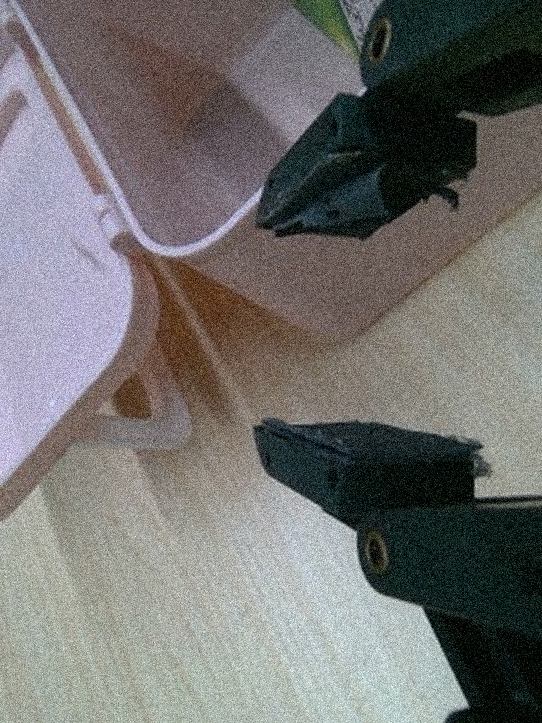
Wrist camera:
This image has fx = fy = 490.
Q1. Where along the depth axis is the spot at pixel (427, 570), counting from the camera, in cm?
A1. 6.0cm

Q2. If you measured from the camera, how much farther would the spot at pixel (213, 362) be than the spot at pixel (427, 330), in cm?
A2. 5.6cm

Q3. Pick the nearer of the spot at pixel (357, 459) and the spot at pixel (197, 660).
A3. the spot at pixel (357, 459)

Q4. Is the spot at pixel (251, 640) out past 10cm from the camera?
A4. yes

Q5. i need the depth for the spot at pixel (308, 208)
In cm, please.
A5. 9.7cm

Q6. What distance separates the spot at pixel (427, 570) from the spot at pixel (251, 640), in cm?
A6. 21.4cm

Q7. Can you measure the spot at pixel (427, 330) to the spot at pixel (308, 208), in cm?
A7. 15.0cm

